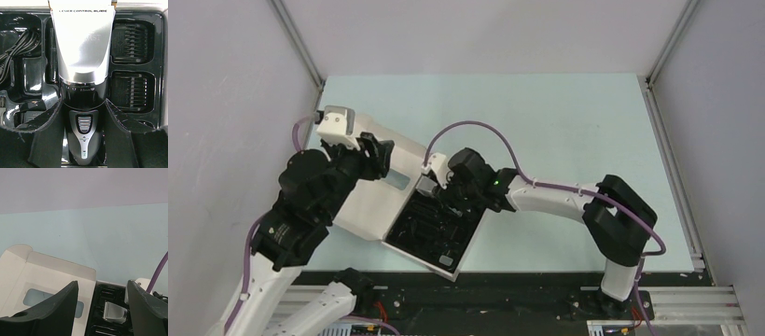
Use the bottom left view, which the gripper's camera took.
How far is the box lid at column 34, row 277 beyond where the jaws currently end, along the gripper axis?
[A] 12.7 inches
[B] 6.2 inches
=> B
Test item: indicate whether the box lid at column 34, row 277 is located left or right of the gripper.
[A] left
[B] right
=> A
